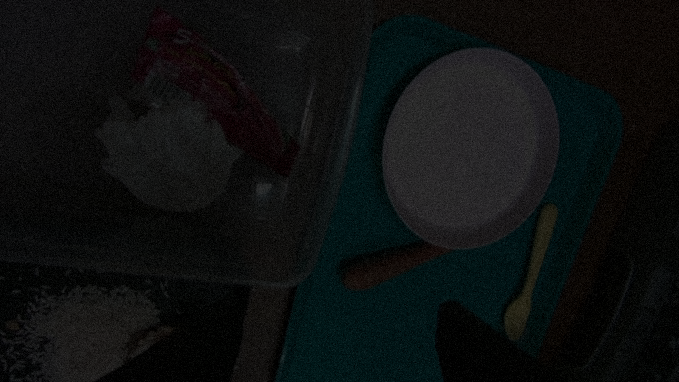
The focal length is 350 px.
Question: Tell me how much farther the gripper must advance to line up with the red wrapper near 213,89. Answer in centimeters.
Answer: Approximately 19.7 centimeters

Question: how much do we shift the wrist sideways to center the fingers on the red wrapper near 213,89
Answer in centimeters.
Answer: Left by 9.5 centimeters

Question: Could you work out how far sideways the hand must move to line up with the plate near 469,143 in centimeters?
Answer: Right by 12.7 centimeters

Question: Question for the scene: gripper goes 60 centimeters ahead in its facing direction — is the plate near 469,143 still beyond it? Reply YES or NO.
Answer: NO

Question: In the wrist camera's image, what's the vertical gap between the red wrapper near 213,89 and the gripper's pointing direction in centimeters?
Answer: Up by 2.7 centimeters

